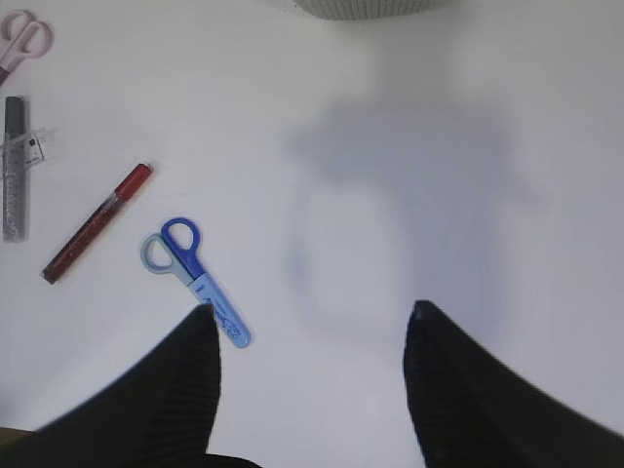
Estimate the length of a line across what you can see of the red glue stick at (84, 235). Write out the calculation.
Real span ≈ 13.3 cm
Edges: (46, 280), (148, 164)
Span in pixels = √((148 − 46)² + (280 − 164)²) = 154 px
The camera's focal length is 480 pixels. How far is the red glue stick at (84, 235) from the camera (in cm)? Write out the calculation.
Distance = focal length × real span / span in pixels = 480 × 13.3 / 154 = 41.5 cm
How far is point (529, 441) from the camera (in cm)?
6.4
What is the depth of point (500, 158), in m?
0.37
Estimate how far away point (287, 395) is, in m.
0.38
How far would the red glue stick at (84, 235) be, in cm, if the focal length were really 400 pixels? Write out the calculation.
Distance = focal length × real span / span in pixels = 400 × 13.3 / 154 = 34.5 cm
